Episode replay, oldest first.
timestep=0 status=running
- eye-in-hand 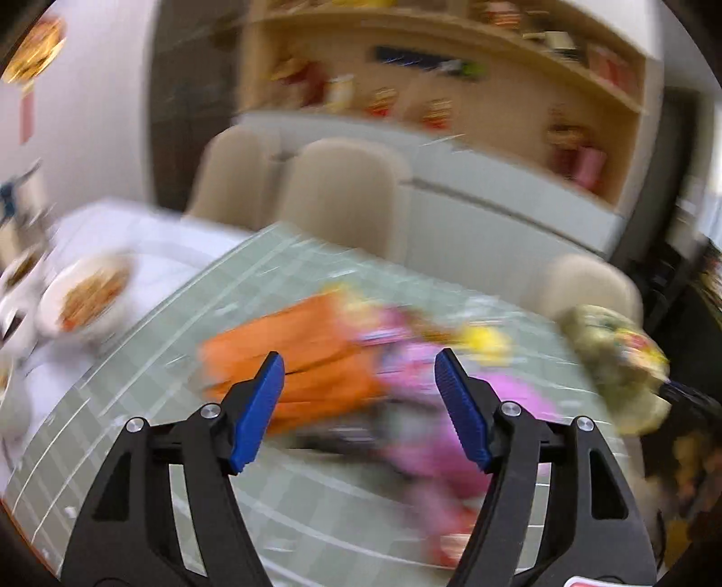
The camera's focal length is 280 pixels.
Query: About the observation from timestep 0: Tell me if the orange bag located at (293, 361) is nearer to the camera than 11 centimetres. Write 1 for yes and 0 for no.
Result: 0
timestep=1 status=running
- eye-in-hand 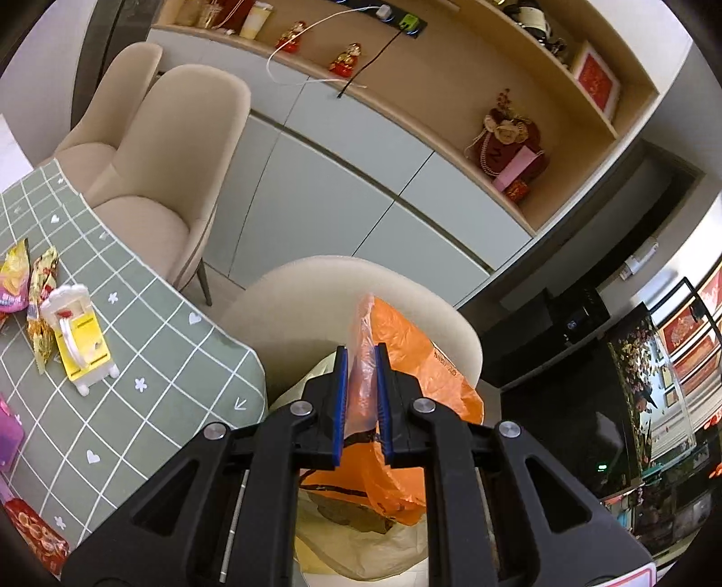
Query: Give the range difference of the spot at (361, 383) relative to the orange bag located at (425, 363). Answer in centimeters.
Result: -2.2
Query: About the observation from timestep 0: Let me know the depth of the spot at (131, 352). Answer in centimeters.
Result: 23.6
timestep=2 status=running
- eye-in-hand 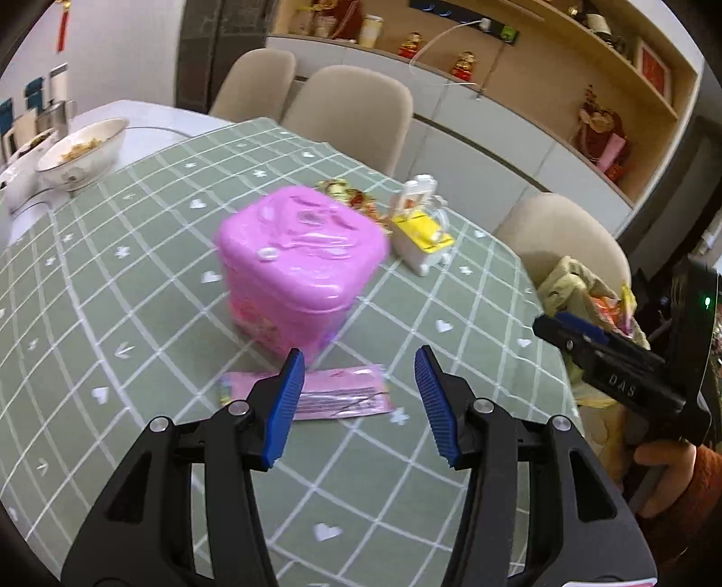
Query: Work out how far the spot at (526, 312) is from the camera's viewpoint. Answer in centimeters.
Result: 29.9
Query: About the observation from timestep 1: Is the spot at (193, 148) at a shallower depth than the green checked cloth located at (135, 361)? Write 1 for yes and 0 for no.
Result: 0
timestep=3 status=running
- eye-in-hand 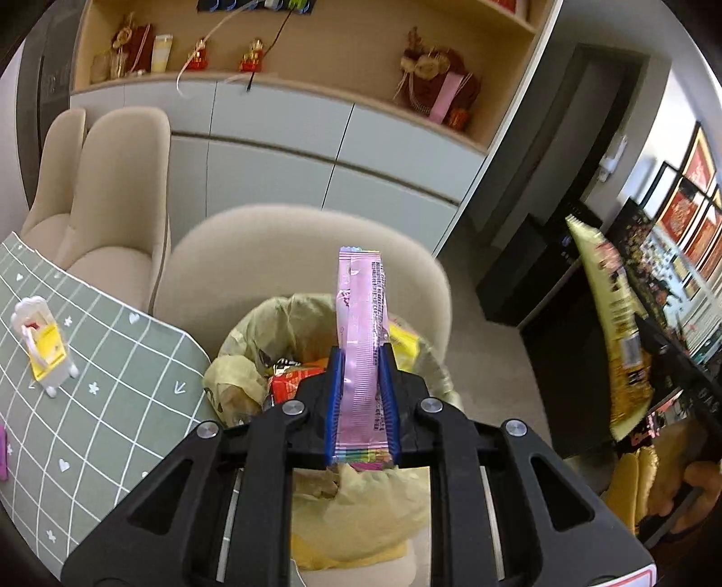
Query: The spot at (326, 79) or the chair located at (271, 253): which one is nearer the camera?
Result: chair located at (271, 253)
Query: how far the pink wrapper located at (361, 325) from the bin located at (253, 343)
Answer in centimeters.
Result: 17.1
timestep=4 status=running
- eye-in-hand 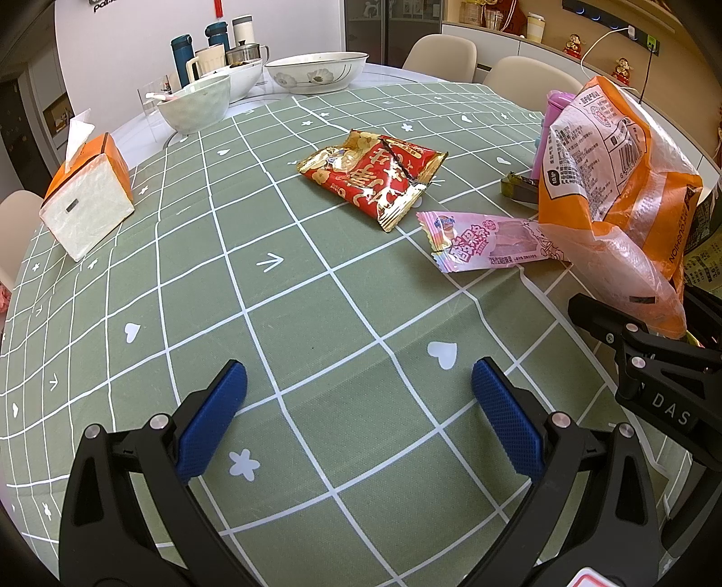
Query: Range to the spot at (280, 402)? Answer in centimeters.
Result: 10.5
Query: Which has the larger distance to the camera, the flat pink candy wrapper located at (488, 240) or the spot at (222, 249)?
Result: spot at (222, 249)
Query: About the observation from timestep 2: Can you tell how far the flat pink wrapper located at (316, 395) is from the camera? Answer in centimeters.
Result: 17.8
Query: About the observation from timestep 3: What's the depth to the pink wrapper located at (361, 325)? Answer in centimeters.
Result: 12.1
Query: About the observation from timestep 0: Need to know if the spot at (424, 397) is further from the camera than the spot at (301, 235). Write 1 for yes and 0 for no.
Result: 0
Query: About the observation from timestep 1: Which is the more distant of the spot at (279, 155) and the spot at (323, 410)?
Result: spot at (279, 155)
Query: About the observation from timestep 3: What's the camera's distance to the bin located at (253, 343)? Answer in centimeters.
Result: 25.2
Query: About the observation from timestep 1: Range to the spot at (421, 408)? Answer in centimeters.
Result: 7.4
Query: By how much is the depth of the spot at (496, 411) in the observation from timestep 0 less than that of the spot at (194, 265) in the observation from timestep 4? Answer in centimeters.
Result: 7.9
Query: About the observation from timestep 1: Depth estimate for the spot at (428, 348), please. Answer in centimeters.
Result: 13.0
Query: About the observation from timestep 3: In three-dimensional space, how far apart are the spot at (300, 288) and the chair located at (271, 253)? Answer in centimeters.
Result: 5.2
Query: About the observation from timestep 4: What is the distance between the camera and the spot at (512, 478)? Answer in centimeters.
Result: 8.2
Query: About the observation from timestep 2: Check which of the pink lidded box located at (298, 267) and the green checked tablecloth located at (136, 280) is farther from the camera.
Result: green checked tablecloth
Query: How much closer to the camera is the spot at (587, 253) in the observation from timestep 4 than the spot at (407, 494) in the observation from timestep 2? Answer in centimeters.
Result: 6.2
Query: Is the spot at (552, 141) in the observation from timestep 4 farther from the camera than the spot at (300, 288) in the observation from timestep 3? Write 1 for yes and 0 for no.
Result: 0
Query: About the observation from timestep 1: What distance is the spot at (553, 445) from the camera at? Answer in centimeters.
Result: 114.9
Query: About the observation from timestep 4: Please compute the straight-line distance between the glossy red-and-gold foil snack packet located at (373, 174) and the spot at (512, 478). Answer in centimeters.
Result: 18.4
